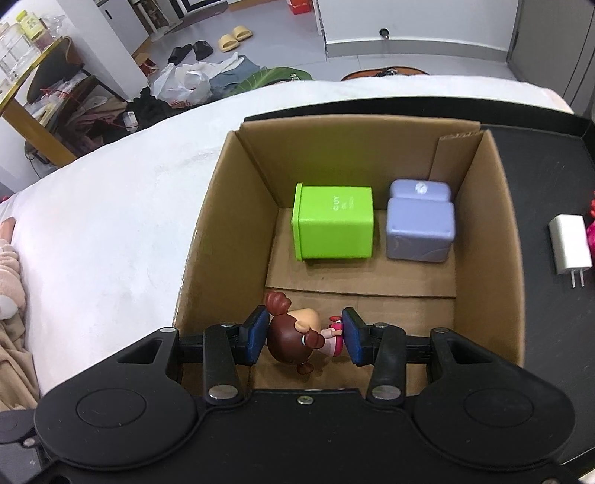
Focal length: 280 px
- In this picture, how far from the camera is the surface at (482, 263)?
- 138 mm.
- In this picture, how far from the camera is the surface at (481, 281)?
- 138 mm.
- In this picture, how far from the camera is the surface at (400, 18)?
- 864 mm.
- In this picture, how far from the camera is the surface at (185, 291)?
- 128 mm.
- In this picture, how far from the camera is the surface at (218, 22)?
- 1619 mm.
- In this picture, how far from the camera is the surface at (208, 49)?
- 1340 mm.
